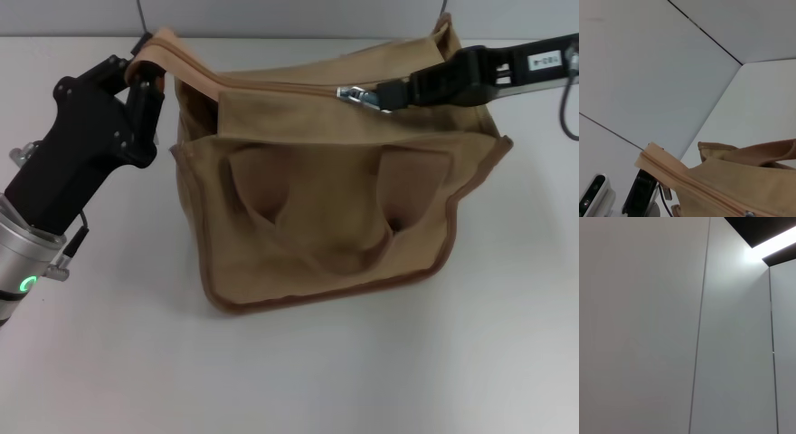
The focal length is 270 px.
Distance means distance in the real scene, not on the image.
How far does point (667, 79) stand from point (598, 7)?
26.4 cm

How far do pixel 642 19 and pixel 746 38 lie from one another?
0.964 feet

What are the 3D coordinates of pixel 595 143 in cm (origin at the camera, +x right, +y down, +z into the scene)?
(-25.6, 9.8, 77.4)

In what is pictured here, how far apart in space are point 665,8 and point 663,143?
40.0 cm

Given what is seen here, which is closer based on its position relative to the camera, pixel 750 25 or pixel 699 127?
pixel 750 25

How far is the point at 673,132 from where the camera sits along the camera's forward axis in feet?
2.794

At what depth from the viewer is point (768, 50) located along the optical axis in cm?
72.9

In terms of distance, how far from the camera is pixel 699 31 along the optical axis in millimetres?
836

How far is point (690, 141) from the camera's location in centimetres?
87.4

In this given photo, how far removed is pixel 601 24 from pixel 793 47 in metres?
0.496

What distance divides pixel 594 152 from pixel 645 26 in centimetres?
38.2

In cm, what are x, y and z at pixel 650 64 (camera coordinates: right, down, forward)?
(-10.8, -12.7, 79.8)

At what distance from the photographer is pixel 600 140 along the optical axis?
778 mm

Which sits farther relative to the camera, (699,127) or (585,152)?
(699,127)

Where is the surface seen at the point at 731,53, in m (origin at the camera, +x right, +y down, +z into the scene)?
(0.139, -0.175, 0.873)

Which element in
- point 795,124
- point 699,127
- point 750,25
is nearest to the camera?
point 795,124

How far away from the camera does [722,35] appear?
0.802 m

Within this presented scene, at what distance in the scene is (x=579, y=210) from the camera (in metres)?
0.376

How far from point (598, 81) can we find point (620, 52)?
9.9 centimetres

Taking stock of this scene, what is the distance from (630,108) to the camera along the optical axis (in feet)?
2.606

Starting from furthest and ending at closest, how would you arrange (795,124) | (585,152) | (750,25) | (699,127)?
(699,127) > (585,152) > (750,25) > (795,124)

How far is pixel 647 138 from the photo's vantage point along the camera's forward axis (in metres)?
0.824

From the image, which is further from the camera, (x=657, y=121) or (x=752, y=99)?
(x=657, y=121)
